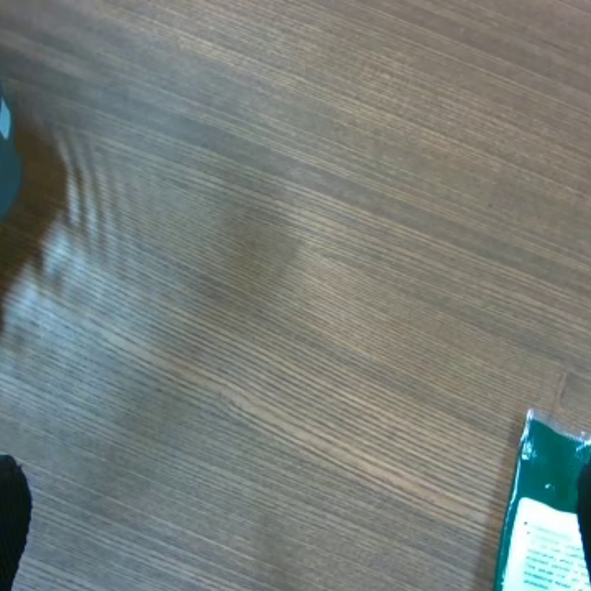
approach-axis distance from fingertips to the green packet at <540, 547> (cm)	11
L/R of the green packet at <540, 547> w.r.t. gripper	right
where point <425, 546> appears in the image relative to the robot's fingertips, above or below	below
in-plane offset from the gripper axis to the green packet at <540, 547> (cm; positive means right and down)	(12, 15)
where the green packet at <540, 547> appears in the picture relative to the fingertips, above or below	below
